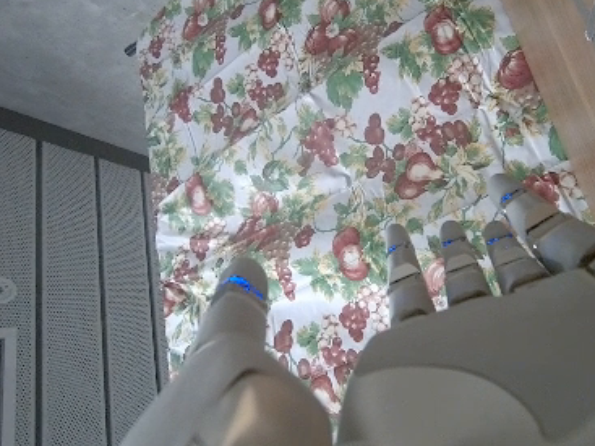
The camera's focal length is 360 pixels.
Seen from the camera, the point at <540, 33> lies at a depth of 0.406 m.
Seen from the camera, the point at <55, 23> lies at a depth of 1.171 m.
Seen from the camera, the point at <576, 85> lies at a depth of 0.342 m.
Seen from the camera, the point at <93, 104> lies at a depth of 1.505 m.
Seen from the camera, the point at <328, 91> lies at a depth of 0.714 m.
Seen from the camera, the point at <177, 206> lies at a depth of 0.900 m.
